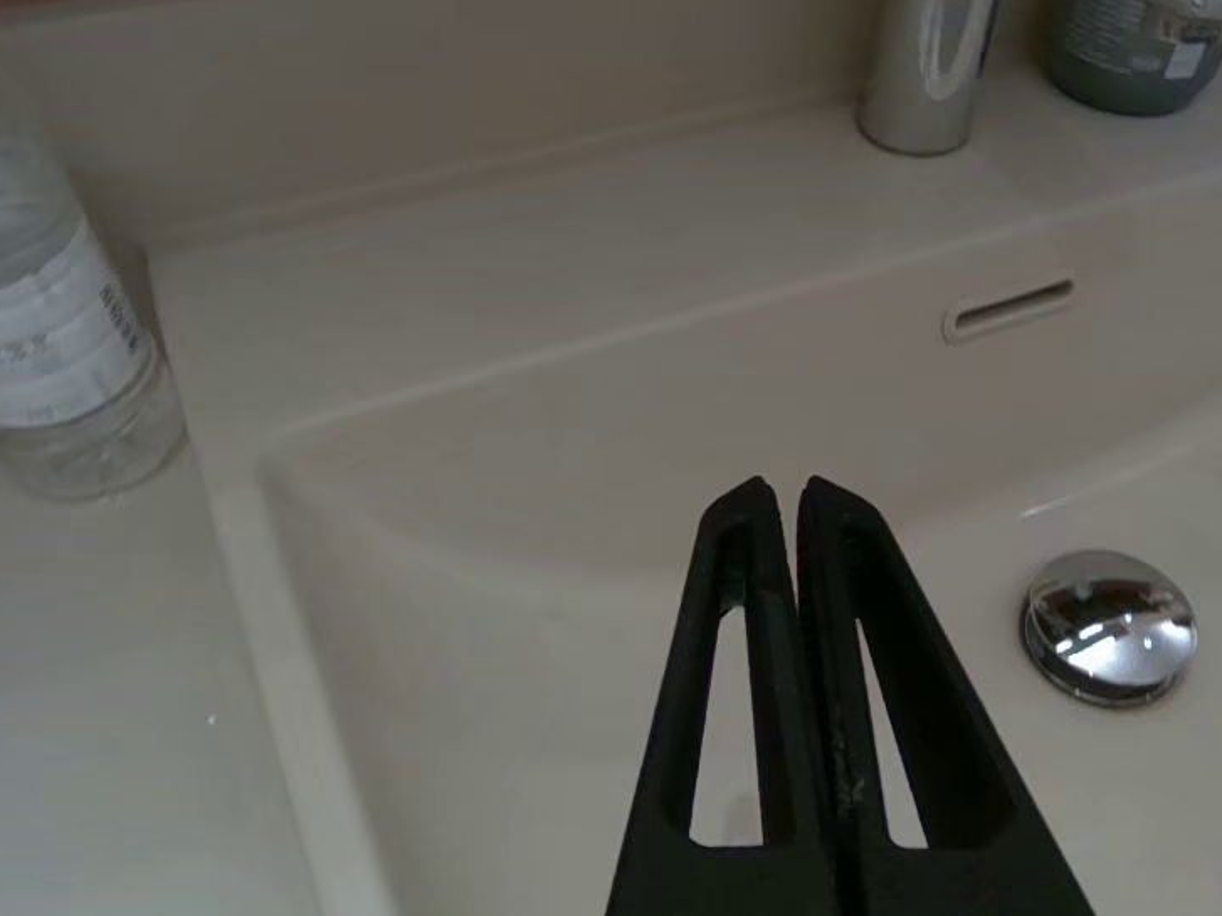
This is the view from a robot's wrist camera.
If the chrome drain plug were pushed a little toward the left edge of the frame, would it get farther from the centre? no
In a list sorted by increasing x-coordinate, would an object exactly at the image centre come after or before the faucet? before
